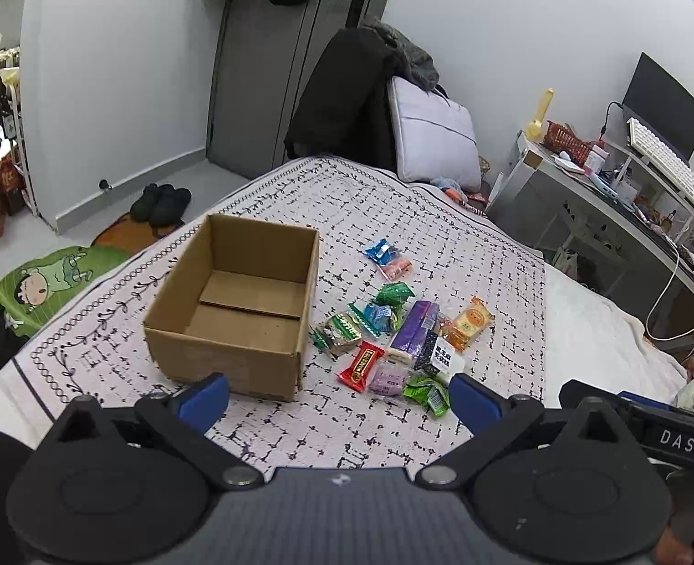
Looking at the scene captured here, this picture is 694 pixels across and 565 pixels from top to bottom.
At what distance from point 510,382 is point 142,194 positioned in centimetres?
143.3

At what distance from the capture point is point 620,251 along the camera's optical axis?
869 mm

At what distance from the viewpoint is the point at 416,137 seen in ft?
2.57

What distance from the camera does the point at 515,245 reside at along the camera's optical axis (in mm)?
729

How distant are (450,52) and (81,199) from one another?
152.2 cm

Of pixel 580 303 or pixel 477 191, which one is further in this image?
pixel 477 191

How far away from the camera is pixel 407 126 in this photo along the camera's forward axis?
0.77 meters

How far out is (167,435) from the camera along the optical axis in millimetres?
68

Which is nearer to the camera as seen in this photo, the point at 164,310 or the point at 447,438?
the point at 164,310

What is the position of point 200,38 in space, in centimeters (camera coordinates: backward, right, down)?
(-114.8, -66.0, -113.1)

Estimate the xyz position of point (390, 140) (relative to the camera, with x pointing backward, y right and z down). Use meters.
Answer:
(-0.785, 0.110, -0.353)

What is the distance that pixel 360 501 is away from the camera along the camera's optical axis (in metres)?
0.05

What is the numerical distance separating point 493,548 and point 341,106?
835mm

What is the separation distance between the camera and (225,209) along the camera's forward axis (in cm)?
56.9

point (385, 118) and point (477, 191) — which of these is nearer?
point (385, 118)

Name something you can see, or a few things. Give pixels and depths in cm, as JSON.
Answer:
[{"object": "empty cardboard box", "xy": [234, 310], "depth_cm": 42.4}]

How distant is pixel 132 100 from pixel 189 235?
107.3cm

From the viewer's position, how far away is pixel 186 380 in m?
0.33
